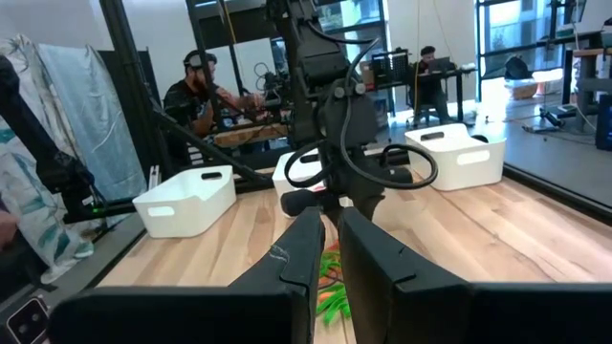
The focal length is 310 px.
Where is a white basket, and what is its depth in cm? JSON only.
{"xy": [182, 206], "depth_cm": 56.8}
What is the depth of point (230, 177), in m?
0.706
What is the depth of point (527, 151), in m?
2.757
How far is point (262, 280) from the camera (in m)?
0.060
